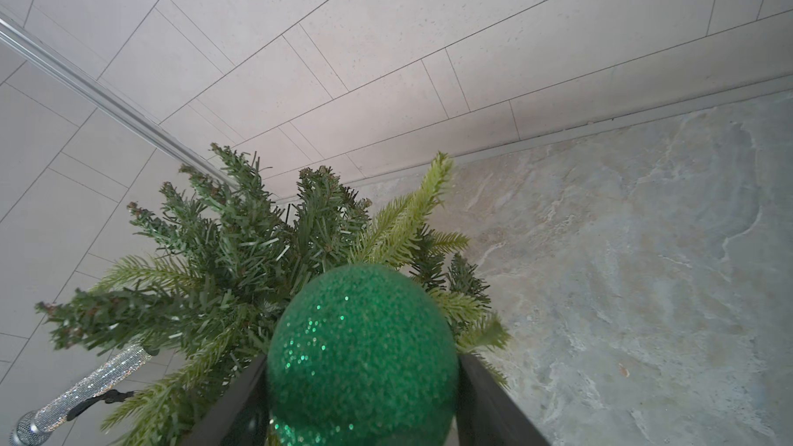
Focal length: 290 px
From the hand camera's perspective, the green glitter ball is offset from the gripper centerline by 2.3 centimeters up.
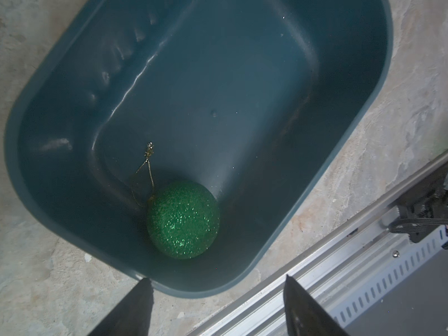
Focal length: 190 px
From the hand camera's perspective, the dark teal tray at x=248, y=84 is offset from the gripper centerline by 8.0 centimeters up.
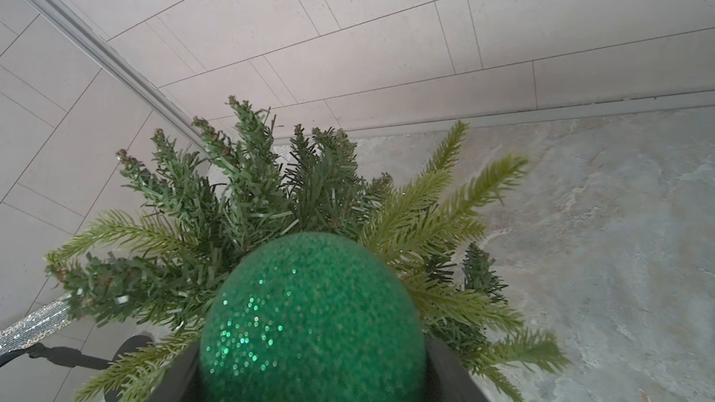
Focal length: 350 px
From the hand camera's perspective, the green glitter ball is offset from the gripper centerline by 2.4 centimeters up.
